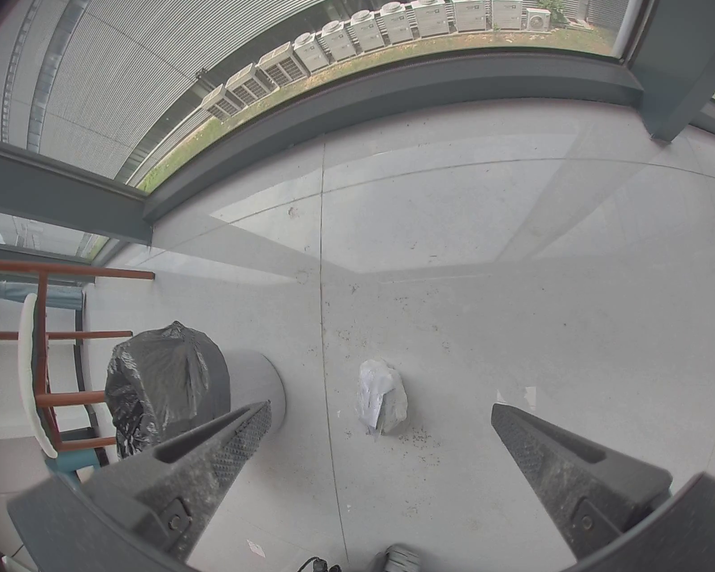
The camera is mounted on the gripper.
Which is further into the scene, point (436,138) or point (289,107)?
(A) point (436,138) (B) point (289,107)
B
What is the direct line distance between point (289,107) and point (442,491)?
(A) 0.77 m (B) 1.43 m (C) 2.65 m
A
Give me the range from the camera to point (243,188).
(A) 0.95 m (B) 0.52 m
B
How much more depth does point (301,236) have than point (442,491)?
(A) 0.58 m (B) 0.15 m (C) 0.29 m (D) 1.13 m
B
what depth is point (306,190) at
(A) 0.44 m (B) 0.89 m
A
